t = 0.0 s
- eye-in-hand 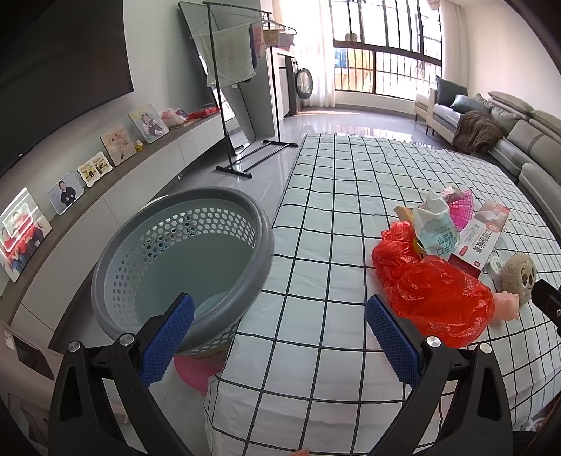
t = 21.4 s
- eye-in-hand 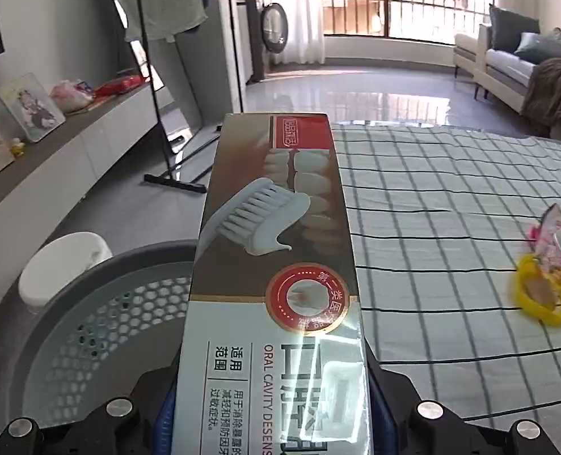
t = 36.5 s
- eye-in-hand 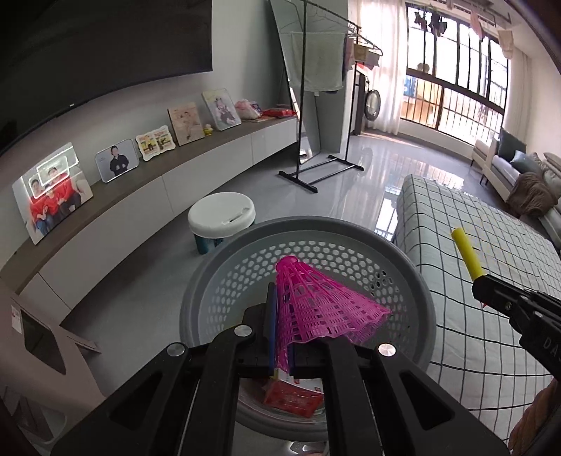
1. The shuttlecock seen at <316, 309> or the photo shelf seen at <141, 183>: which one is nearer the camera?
The shuttlecock
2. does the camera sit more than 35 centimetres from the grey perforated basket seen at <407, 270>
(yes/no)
No
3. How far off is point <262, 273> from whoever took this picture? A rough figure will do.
32 centimetres
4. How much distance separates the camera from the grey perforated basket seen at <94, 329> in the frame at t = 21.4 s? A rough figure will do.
29 centimetres
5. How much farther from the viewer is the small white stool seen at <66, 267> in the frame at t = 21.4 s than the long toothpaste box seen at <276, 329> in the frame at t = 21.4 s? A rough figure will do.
59 centimetres
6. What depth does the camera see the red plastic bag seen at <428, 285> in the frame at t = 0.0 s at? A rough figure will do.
13 centimetres
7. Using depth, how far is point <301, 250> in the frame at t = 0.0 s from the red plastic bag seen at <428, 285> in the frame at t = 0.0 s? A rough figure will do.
14 centimetres
